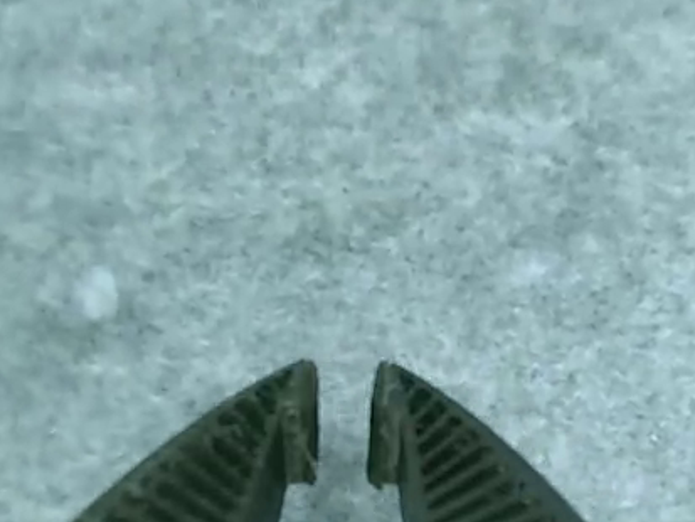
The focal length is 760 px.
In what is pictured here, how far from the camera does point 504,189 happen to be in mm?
127

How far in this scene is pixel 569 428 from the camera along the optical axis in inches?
5.21

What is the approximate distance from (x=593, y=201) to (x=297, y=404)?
0.198ft

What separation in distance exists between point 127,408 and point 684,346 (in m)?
0.096

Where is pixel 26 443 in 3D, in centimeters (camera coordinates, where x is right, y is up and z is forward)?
(-5.4, -3.1, 13.2)

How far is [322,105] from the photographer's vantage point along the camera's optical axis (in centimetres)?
12.5

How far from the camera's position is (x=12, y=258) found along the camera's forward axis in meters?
0.128

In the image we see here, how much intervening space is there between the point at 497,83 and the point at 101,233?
0.070 meters

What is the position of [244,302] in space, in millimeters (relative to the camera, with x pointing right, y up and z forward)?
(-17, -7, 129)

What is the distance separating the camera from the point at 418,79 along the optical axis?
12.5cm

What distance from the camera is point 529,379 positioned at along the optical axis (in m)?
0.132

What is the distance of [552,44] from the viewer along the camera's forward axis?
0.123m

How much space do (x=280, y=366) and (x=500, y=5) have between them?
0.070m

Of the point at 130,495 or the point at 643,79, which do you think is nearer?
the point at 130,495

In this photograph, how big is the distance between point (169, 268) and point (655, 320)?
0.274 ft

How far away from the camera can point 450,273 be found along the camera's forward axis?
0.129 meters

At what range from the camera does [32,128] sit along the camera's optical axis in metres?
0.125

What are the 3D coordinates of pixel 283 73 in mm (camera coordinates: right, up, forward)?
(-11, 31, 125)

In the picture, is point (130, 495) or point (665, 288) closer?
point (130, 495)

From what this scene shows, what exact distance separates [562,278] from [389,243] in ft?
0.100
